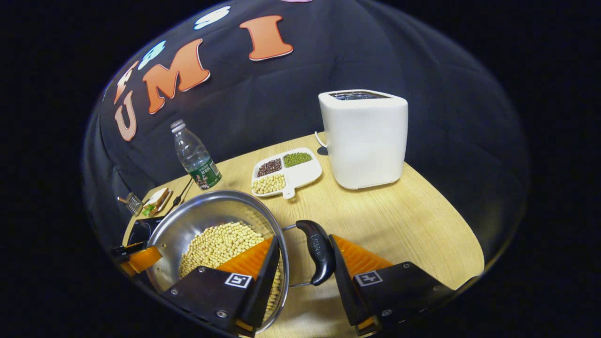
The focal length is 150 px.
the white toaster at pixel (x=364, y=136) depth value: 166 millimeters
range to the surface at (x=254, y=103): 446 millimeters
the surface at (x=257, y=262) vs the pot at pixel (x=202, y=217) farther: the pot at pixel (x=202, y=217)
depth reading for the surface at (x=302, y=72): 399 millimeters
